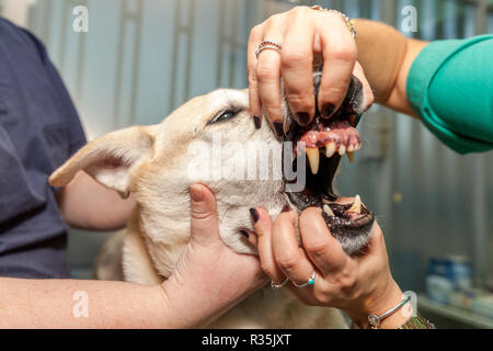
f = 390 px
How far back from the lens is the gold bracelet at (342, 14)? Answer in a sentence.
The camera's distance to the gold bracelet at (342, 14) comes out to 0.301 m.

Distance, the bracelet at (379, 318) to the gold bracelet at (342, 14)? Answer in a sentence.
The estimated distance from the gold bracelet at (342, 14) to the bracelet at (379, 318) is 0.240 m.

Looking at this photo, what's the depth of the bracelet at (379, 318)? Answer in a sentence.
The image puts the bracelet at (379, 318) at a depth of 0.315 m.

